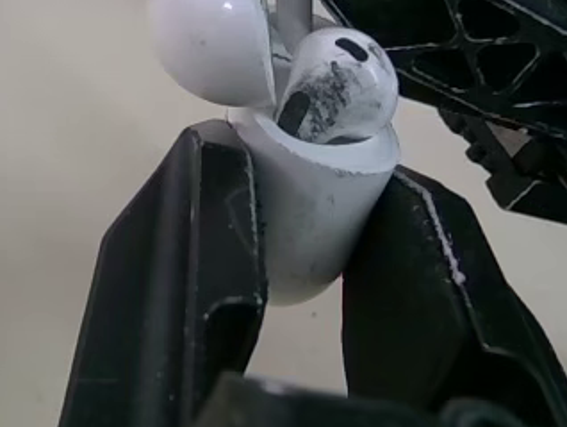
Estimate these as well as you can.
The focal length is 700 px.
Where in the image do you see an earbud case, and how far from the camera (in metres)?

x=314, y=184, 0.076 m

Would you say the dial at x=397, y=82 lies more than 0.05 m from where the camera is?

There isn't a dial in this view.

